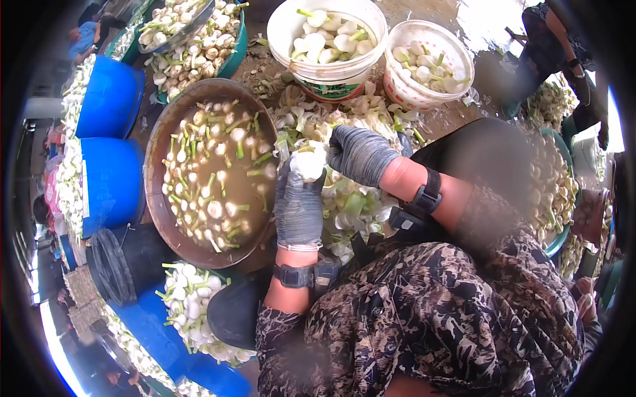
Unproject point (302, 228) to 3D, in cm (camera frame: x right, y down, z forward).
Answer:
(-2.5, 3.8, 29.7)

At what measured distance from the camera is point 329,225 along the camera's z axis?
1.962 ft

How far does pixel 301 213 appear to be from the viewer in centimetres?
29.8

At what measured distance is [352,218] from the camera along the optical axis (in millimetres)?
551

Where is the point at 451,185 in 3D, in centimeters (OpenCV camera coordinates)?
(18.6, -2.3, 24.4)

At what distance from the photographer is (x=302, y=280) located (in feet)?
0.994

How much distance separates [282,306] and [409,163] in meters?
0.294

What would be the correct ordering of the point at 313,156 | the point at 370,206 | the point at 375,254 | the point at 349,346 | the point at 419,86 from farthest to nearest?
the point at 370,206 > the point at 419,86 > the point at 375,254 > the point at 313,156 > the point at 349,346

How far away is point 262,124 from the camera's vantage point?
1.868 feet

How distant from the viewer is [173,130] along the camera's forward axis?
62.7cm

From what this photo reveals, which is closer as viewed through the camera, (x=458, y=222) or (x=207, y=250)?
(x=458, y=222)

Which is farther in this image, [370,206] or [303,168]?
[370,206]

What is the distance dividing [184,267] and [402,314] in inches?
29.27

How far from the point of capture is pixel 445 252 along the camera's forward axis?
22.3 centimetres

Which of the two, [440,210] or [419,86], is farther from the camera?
[419,86]

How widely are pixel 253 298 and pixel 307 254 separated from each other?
6.35 inches

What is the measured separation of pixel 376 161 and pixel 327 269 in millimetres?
172

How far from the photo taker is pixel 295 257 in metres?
0.304

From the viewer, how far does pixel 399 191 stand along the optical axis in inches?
10.37

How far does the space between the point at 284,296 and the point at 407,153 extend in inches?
21.24

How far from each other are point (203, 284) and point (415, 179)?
2.402 ft

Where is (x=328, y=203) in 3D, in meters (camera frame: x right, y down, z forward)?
(0.026, 0.003, 0.562)

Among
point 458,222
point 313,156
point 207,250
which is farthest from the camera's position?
point 207,250
